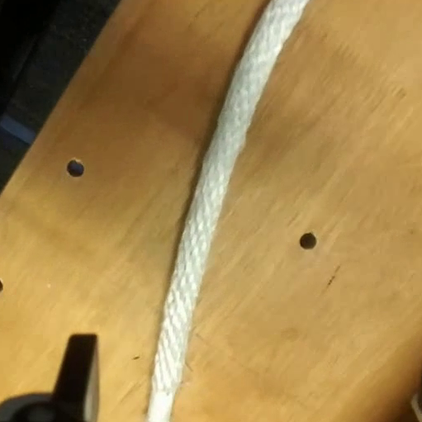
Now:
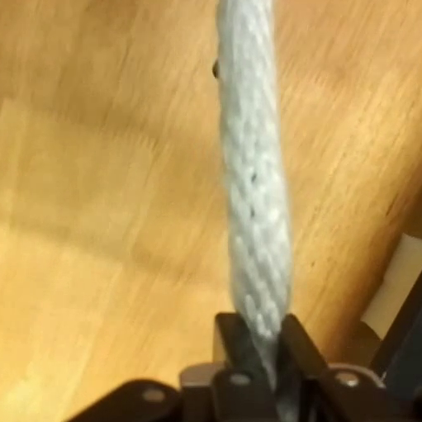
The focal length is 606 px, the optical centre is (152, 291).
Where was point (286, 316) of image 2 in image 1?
on the gripper
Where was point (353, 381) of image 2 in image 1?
on the gripper
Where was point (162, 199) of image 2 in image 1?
out of view
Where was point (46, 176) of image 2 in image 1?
out of view
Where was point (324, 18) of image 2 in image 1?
out of view
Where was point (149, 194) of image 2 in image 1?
out of view
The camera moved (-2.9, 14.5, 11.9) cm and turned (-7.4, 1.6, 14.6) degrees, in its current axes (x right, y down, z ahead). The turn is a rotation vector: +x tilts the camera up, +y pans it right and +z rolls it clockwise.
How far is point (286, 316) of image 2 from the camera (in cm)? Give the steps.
Match in image 1: it moves with the camera, so can't triangulate
Depth by eye ≈ 16.2 cm
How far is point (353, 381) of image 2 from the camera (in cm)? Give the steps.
Match in image 1: it moves with the camera, so can't triangulate
Depth by eye ≈ 12.7 cm
